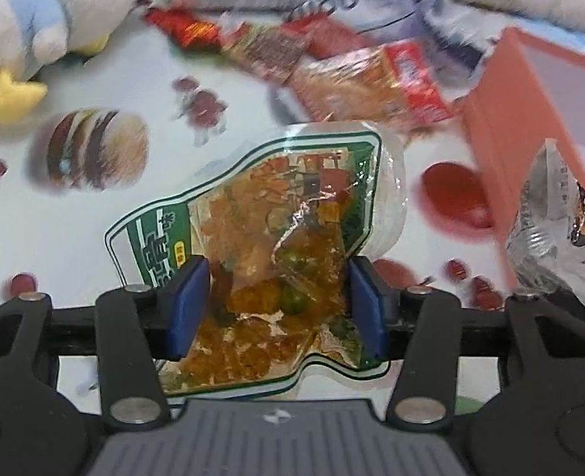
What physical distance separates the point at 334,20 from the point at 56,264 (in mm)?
389

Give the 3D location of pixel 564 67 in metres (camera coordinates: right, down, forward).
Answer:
(0.301, -0.173, 0.443)

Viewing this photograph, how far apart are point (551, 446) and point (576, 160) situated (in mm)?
298

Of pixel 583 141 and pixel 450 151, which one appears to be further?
pixel 583 141

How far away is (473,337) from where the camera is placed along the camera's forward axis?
3.80 inches

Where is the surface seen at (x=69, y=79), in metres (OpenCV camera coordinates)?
(-0.207, -0.140, 0.395)

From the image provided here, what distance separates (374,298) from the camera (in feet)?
0.38

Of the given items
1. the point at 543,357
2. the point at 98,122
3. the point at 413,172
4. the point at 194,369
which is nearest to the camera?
the point at 543,357

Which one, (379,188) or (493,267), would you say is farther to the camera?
(493,267)

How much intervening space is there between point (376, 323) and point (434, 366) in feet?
0.11

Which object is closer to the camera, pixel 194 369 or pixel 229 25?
pixel 194 369

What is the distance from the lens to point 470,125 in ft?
1.55

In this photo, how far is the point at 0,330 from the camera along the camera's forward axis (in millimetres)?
79

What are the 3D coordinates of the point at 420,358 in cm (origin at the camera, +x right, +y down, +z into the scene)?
(2.2, 2.1, 7.9)

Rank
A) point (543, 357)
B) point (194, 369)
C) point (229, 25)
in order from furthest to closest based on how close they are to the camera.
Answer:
point (229, 25) > point (194, 369) > point (543, 357)

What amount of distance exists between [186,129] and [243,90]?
0.261 feet

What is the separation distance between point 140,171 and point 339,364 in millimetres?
261

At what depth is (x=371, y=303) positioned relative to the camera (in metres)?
0.12

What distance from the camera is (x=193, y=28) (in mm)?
451

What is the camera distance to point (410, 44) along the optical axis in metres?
0.48

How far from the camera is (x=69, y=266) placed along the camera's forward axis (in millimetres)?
290

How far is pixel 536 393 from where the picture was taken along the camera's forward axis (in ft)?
0.21

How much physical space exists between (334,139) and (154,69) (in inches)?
13.19
